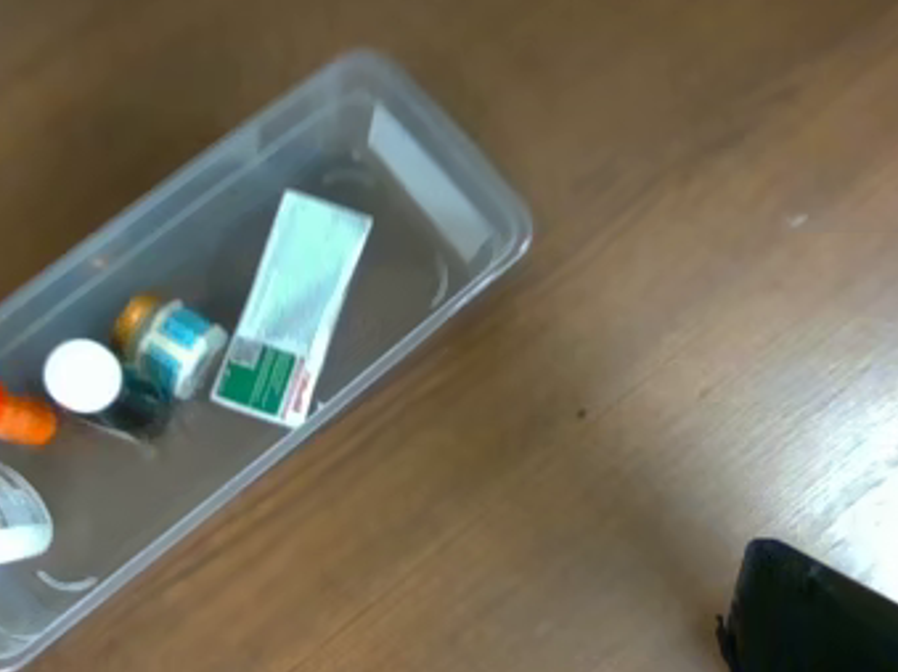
[request] Is the separation between the green-and-white box at (276,353) and the tool tip below 80 cm? True or false?
[reply] True
[request] Give the along-axis distance from the fingertip plane to the container at (353,141). Report lengths in centimetres.
[reply] That'd be 41.0 cm.
[request] The container at (353,141), left or right of the fingertips, and how much (centimetres)?
[reply] For the container at (353,141): 1.7 cm right.
